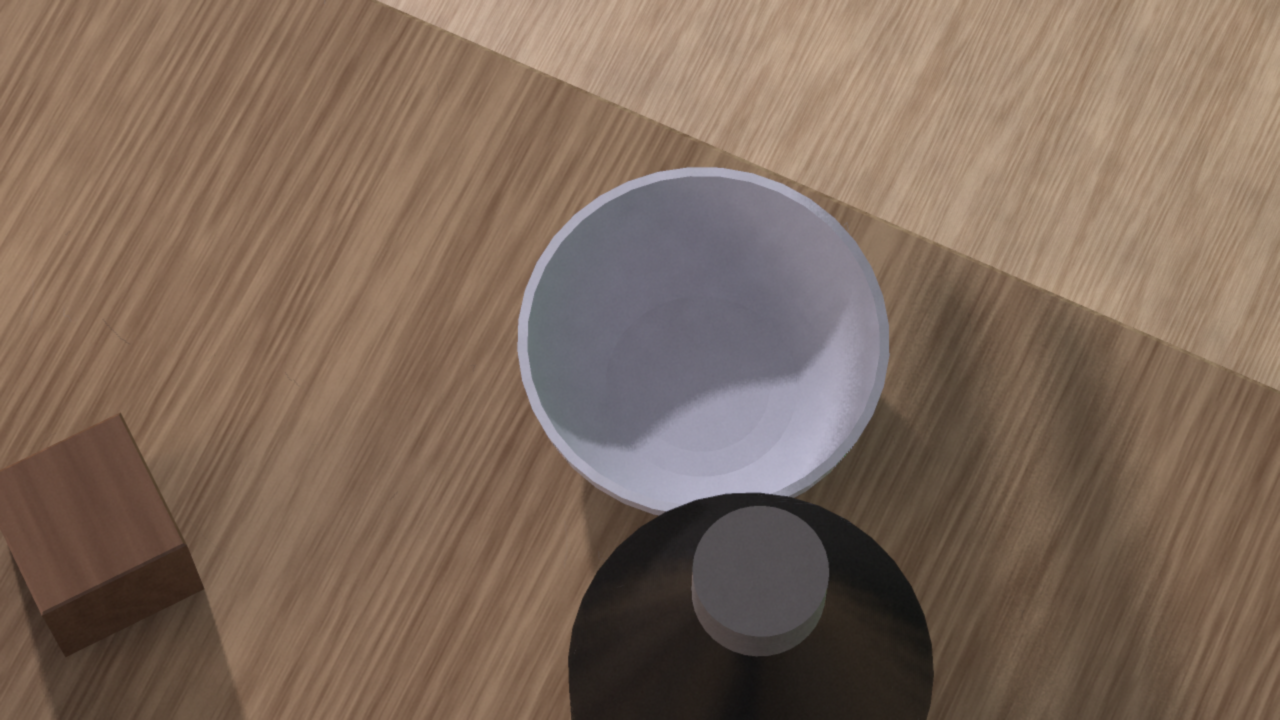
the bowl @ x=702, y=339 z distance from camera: 113.1 cm
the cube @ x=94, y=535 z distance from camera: 106.4 cm
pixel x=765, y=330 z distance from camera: 113.1 cm
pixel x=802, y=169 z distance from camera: 206.3 cm
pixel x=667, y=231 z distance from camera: 112.3 cm
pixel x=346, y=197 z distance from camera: 115.3 cm
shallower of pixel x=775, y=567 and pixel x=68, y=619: pixel x=775, y=567
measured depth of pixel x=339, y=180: 115.5 cm
